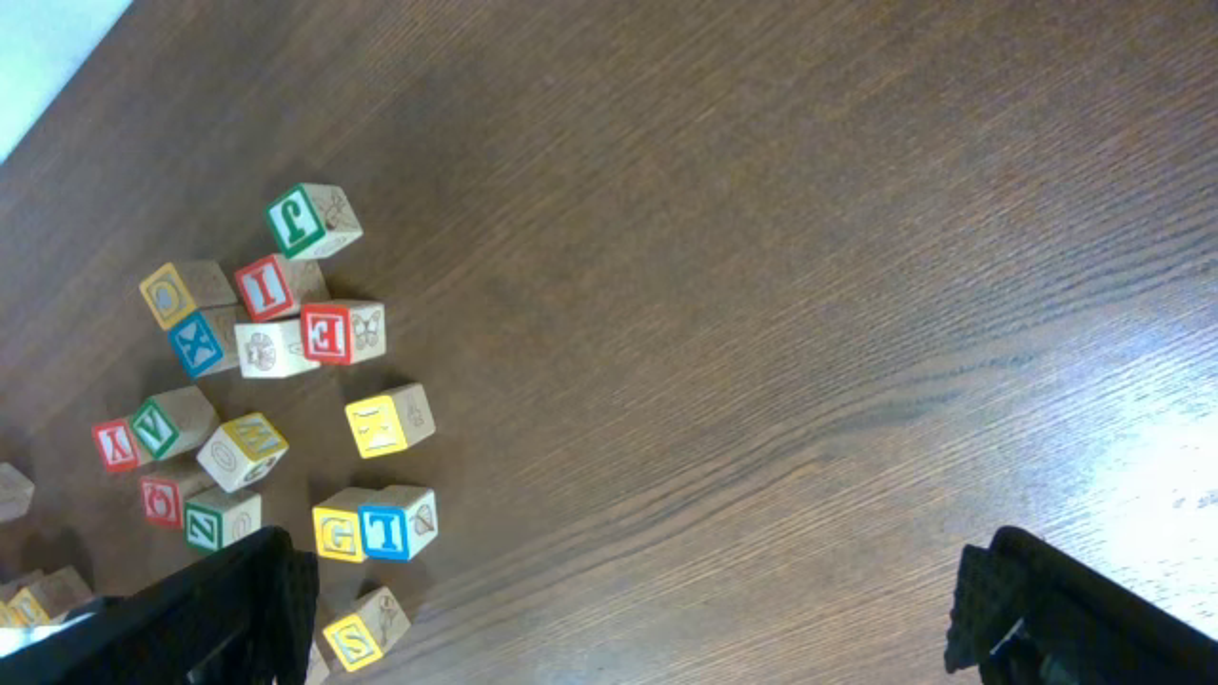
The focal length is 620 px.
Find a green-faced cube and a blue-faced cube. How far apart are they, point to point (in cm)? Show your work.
Green-faced cube: pixel (311, 217), depth ≈ 31.4 cm
Blue-faced cube: pixel (400, 522), depth ≈ 33.3 cm
Difference across the image ≈ 16.6 cm
Depth difference = 33.3 − 31.4 = 1.9 cm
Straight-line distance = √(difference across the image² + depth difference²) = √(16.6² + 1.9²) = 16.7 cm
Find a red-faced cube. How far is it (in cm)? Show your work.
Location: (339, 322)
Edge pixels: (343, 301), (343, 364)
Apparent size = 364 − 301 = 63 px
True size ≈ 3.3 cm
Distance = focal length × true size ÷ apparent size = 620 × 3.3 ÷ 63 = 32.5 cm
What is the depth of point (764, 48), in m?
0.27
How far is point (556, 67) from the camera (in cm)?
30.0
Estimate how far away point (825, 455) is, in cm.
29.7
